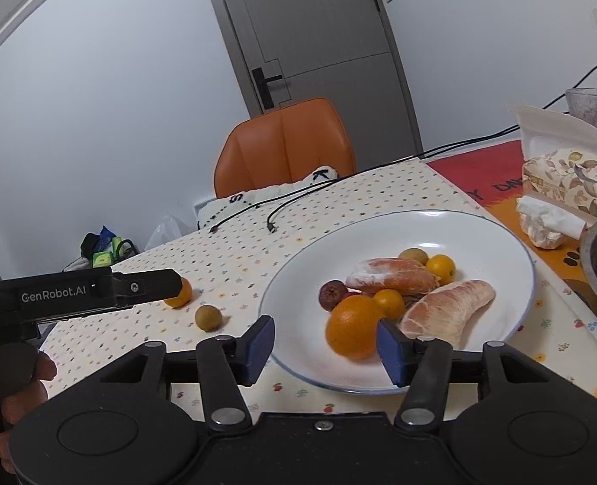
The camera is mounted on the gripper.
Input: Is the plate at [518, 306] nearer to the camera than the spot at pixel [93, 181], or the other way round? Use a full sentence.
Output: Between the spot at pixel [93, 181] and the plate at [518, 306], the one that comes first in depth is the plate at [518, 306].
Input: How far off is the spot at pixel [221, 199] from whoever took this picture? (Unit: m) Use a full sentence.
Output: In camera coordinates, the spot at pixel [221, 199] has a depth of 1.01 m.
Input: how far is the plate at [518, 306] from the spot at pixel [93, 181] in real life
(Unit: m) Use a full sentence.
Output: A straight line from the spot at pixel [93, 181] to the plate at [518, 306] would be 2.21 m long.
Input: Give me the range from the camera to the spot at pixel [481, 239]. (Unit: m) Use a full sentence.
Output: The spot at pixel [481, 239] is at a depth of 0.24 m.
Input: At what distance from the camera does the spot at pixel [487, 40] appear? (Unit: m) Use a full sentence.
Output: The photo places the spot at pixel [487, 40] at a depth of 0.77 m.
Input: What distance separates the spot at pixel [127, 109] from the camera? (Unit: m) Use a full sentence.
Output: In this image, the depth of the spot at pixel [127, 109] is roughly 1.61 m.
